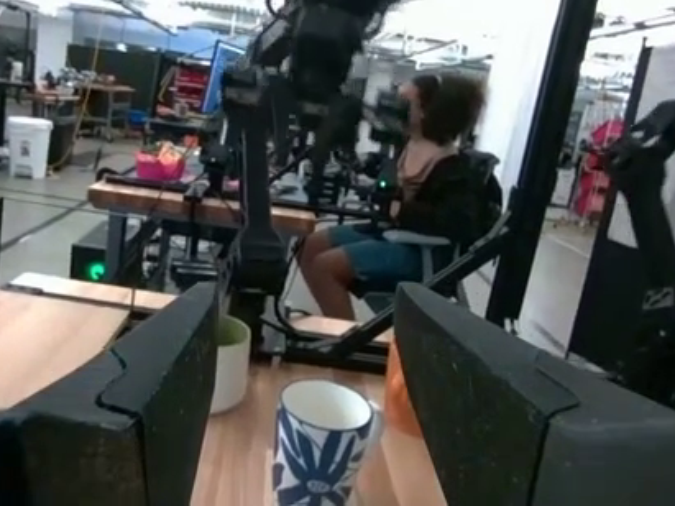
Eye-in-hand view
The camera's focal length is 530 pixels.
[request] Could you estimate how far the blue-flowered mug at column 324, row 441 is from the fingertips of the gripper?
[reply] 0.361 meters
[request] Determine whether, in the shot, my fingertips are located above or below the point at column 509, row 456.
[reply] above
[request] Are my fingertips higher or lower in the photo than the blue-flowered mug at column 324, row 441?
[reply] higher
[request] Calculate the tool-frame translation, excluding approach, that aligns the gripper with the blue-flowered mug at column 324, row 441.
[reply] right by 0.036 meters, then down by 0.263 meters
